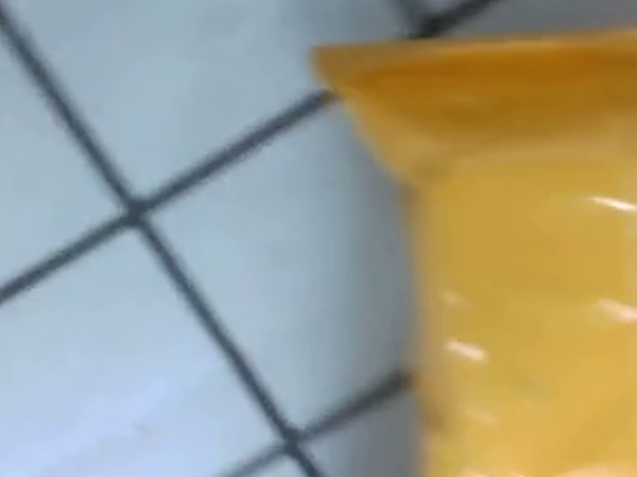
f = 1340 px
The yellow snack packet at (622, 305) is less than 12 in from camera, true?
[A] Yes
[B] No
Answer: [A] Yes
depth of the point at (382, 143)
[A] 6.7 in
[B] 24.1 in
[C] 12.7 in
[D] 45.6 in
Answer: [A] 6.7 in
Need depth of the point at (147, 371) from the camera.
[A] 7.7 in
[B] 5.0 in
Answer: [A] 7.7 in
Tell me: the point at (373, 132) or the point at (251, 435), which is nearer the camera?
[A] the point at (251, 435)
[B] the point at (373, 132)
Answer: [B] the point at (373, 132)
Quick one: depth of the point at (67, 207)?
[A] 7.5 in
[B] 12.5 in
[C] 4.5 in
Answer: [A] 7.5 in
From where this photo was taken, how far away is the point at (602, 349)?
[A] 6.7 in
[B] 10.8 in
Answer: [A] 6.7 in
